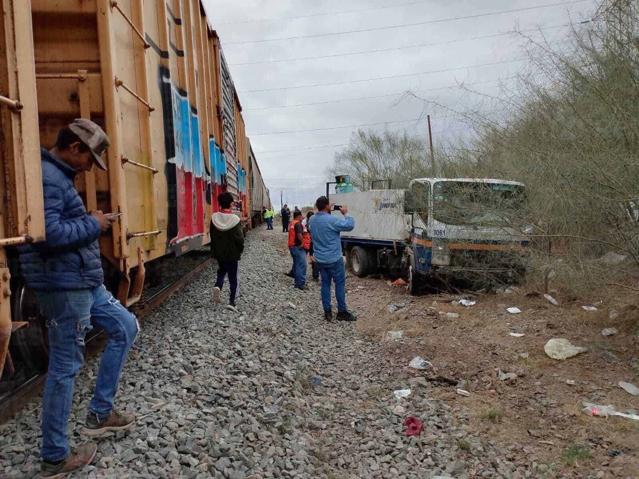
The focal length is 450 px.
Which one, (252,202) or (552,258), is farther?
(252,202)

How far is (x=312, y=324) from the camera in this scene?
6.53 meters

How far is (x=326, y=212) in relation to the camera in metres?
6.85

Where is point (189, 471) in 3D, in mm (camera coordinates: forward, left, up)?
(2557, 731, -1303)

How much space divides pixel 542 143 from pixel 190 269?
285 inches

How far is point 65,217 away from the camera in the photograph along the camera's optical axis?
91.4 inches

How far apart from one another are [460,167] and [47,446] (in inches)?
251

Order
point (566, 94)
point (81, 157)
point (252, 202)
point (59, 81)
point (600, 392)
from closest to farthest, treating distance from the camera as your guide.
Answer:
1. point (81, 157)
2. point (59, 81)
3. point (600, 392)
4. point (566, 94)
5. point (252, 202)

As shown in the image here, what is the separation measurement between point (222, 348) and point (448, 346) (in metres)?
2.77

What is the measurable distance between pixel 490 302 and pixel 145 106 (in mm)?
6263

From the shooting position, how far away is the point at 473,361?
5.11 metres

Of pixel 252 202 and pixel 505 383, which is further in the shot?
pixel 252 202

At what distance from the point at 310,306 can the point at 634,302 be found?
451cm

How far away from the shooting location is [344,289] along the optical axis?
22.4ft

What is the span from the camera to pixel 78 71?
3.18 metres

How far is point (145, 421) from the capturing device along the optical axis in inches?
116

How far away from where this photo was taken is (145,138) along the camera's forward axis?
13.1 ft

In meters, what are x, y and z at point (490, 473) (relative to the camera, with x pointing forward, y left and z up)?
(3.06, -1.15, -1.57)

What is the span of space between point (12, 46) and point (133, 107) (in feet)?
5.55

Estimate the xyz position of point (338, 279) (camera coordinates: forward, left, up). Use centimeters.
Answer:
(676, -29, -60)

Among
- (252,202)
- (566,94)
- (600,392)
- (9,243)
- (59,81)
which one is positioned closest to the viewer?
(9,243)

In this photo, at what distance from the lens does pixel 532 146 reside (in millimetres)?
5254

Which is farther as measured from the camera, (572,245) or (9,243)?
(572,245)
